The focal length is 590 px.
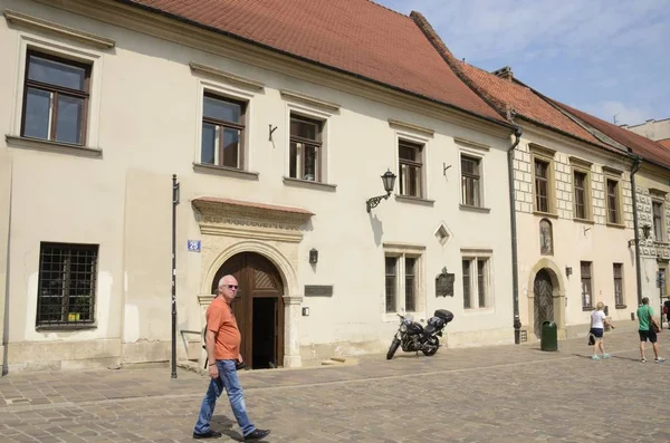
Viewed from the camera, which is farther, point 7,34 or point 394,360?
point 394,360

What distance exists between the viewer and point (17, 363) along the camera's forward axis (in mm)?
9789

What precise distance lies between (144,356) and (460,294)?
31.6ft

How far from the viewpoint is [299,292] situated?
13.7 m

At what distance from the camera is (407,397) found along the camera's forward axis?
367 inches

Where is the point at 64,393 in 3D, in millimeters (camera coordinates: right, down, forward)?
(-3873, 2460, 8477)

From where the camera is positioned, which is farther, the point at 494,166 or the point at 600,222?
the point at 600,222

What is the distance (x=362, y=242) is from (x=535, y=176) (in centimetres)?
878

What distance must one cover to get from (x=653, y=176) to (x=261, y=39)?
2115cm

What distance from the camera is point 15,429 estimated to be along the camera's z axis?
6570 millimetres

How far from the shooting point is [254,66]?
13.4 m

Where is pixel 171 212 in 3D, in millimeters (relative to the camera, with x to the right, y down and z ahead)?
(-3230, -176, 11703)

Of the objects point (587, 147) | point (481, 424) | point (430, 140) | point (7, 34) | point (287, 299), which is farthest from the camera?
point (587, 147)

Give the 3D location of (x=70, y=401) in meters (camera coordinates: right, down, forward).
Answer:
(-3.58, 2.44, 8.04)

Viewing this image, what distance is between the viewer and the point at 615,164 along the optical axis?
2469 centimetres

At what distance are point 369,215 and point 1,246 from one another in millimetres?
8434

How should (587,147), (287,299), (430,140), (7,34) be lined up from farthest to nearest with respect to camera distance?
1. (587,147)
2. (430,140)
3. (287,299)
4. (7,34)

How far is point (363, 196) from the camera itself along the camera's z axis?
15.2m

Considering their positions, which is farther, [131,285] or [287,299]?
[287,299]

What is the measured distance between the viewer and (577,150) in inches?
894

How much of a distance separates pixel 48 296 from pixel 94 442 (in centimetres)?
492

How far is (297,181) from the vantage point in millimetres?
13852

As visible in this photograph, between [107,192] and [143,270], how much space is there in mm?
1598
